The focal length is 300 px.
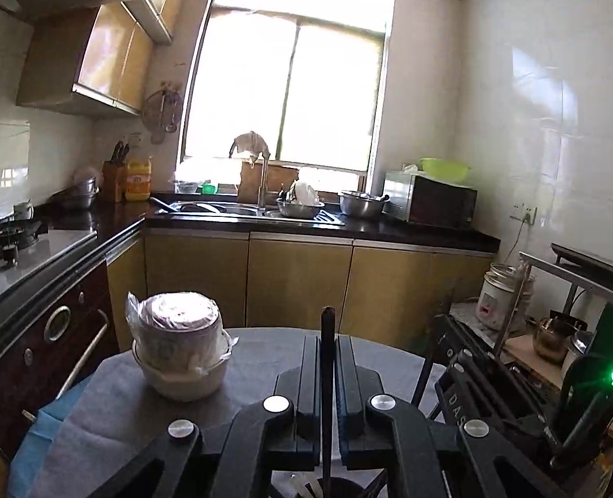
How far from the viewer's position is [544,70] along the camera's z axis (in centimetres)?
101.1

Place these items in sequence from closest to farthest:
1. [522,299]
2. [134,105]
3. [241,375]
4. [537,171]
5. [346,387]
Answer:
[346,387], [241,375], [522,299], [537,171], [134,105]

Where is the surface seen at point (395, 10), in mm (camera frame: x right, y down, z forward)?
(568, -1623, 1516)

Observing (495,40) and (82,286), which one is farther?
(495,40)

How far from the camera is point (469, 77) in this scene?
1632mm

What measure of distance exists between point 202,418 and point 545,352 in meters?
0.957

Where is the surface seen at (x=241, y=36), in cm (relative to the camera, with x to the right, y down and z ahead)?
(-40.6, -127.9, 147.4)

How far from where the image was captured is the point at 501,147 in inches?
55.24

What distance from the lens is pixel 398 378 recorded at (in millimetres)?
590

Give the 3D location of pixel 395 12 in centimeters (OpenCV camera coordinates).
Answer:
(56.4, -160.8, 151.9)

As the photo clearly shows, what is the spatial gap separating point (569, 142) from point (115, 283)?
1.895 meters

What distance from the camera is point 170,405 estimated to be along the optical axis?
433 mm

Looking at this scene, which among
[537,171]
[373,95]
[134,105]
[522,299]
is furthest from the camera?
[373,95]

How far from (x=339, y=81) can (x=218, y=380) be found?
1766mm

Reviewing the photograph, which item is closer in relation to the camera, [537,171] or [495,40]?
[537,171]

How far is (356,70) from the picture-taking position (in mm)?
1662

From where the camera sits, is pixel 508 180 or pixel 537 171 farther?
pixel 508 180

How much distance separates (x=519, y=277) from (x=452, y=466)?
3.049 feet

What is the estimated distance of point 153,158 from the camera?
1502mm

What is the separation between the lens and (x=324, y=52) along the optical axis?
1.596 m

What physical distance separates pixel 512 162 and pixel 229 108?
161.4cm

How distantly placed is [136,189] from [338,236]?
1.105 meters

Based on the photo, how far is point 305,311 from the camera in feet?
4.248
